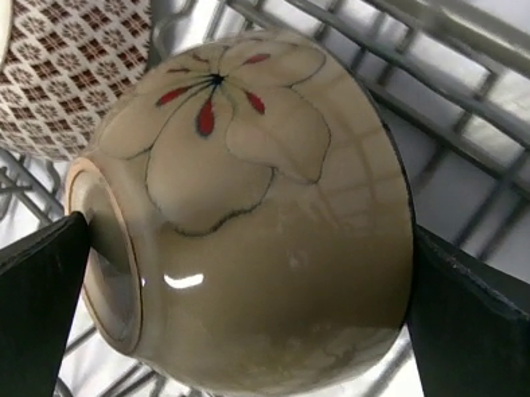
width of the beige flowered bowl near column 241, row 190 in scene: 0.077 m
the brown-patterned bowl near column 14, row 4 camera depth: 0.185 m
